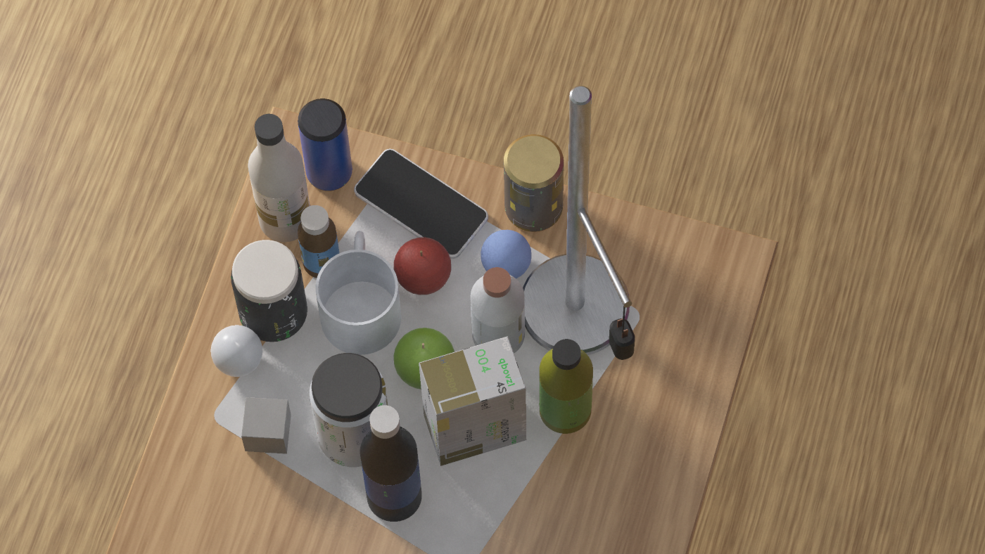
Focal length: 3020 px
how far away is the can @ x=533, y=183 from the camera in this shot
10.8 ft or so.
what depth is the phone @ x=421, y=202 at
About 11.2 ft.
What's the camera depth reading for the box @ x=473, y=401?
10.3 ft or so.
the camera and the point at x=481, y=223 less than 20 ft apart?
yes
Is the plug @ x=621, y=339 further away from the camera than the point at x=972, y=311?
no
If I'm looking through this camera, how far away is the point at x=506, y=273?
Maybe 10.6 ft.
